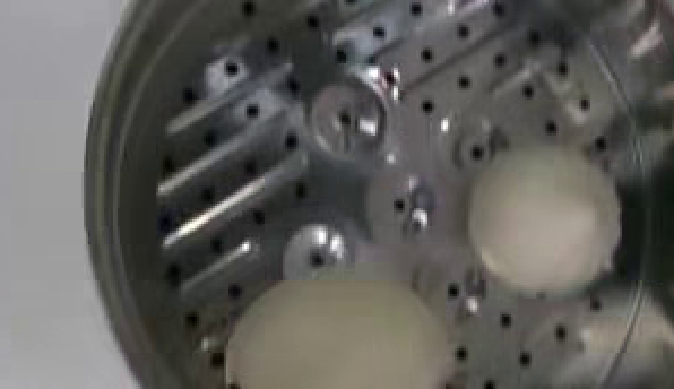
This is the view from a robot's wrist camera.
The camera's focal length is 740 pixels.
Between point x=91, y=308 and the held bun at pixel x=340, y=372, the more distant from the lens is point x=91, y=308.
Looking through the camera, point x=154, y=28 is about 0.324 m away.
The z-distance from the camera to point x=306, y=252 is 0.365 m.
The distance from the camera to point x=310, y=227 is 0.368 m.
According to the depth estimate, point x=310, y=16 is 0.385 m from the camera.
